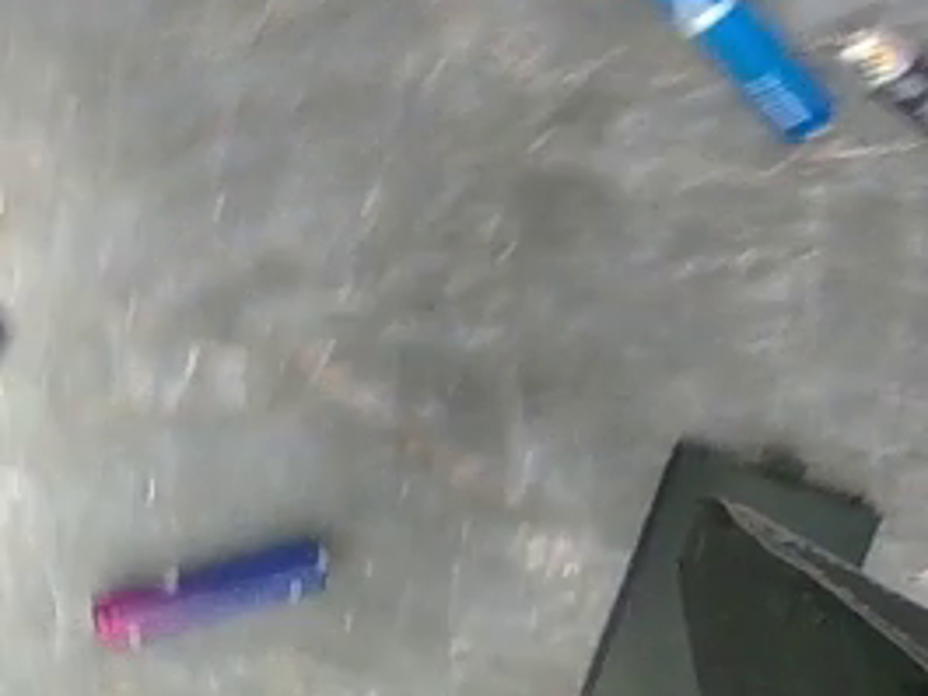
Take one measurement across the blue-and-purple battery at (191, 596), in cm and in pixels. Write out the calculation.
True span: about 4.4 cm
Edge pixels: (97, 624), (326, 558)
Span in pixels = sqrt((326 - 97)^2 + (624 - 558)^2) = 238 px
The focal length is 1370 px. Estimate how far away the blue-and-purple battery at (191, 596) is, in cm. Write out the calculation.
Depth = focal length * true span / span in pixels = 1370 * 4.4 / 238 = 25.3 cm
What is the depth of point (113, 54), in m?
0.244
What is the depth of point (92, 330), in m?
0.250
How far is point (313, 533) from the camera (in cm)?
25.3
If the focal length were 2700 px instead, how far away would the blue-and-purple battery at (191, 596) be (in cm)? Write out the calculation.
Depth = focal length * true span / span in pixels = 2700 * 4.4 / 238 = 49.9 cm
